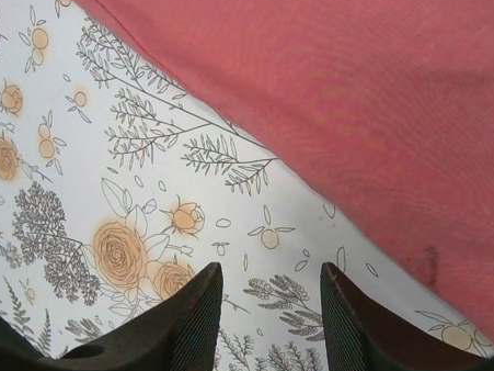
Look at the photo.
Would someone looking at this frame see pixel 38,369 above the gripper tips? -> no
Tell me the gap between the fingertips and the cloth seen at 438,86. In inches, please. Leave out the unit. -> 4
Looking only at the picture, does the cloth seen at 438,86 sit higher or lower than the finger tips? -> higher
